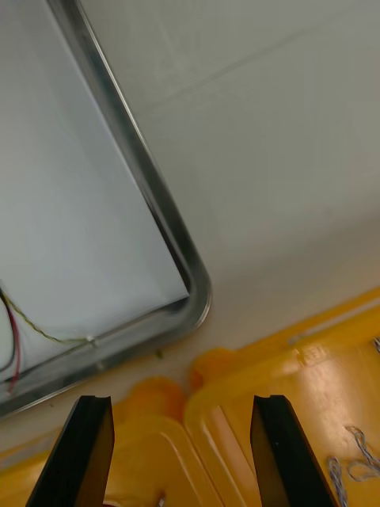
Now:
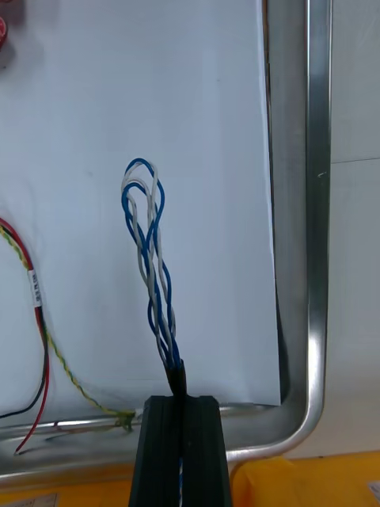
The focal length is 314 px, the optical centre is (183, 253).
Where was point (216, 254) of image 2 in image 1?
[99, 197]
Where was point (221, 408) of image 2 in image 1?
[150, 315]
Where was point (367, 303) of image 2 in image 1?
[228, 197]
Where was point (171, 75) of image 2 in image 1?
[25, 91]
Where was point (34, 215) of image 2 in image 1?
out of view
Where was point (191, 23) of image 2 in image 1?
[26, 56]
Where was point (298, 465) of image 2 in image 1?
[236, 350]
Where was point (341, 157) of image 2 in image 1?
[156, 101]
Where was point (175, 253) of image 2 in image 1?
[71, 205]
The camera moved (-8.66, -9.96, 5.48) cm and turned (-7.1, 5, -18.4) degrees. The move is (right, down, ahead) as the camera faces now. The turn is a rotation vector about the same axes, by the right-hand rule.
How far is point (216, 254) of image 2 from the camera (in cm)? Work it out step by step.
Same point in image 1: (99, 197)
Lens distortion: small
Without the rotation = (99, 197) rotated by (7.1, -5, 18.4) degrees = (96, 124)
Shift in y = 124 - 254 = -130 px
Pixels from centre = 124 - 253 = -129 px
Depth = (focal length * move down - pixels from centre * move ahead) / shift = (314 * (-9.96) - (-129) * 5.48) / (-130) = (-3127.44 - (-706.92)) / (-130) = -2420.52 / (-130) = 18.6 cm
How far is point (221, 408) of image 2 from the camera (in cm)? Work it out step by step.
Same point in image 1: (150, 315)
Lens distortion: small
Without the rotation = (150, 315) rotated by (7.1, -5, 18.4) degrees = (111, 259)
Shift in y = 259 - 408 = -149 px
Pixels from centre = 259 - 253 = 6 px
Depth = (focal length * move down - pixels from centre * move ahead) / shift = (314 * (-9.96) - 6 * 5.48) / (-149) = (-3127.44 - 32.88) / (-149) = -3160.32 / (-149) = 21.2 cm
